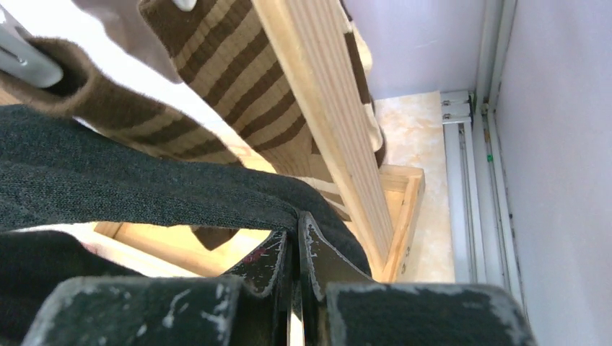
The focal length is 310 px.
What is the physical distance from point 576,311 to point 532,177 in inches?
6.02

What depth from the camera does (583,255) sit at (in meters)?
0.245

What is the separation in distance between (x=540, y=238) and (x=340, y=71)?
1.001ft

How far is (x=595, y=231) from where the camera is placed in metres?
0.227

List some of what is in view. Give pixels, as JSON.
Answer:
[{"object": "black sock", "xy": [144, 191]}]

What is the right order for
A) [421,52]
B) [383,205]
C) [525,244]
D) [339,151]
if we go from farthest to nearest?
[421,52]
[525,244]
[383,205]
[339,151]

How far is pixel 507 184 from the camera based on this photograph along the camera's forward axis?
46.1cm

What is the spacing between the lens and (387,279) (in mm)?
354

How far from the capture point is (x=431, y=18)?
0.435 metres

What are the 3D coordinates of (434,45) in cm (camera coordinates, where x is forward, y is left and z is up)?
(47.1, -19.5, 19.7)

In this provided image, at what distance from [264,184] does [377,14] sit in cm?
39.6

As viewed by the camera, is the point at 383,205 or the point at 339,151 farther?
the point at 383,205

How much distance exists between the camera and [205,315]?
0.101 ft

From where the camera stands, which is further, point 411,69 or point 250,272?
point 411,69

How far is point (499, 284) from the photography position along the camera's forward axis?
39.3cm

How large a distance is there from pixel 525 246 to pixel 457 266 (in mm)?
85

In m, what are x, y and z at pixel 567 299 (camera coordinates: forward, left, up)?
(0.274, -0.232, -0.111)

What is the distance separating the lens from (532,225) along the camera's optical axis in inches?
14.05
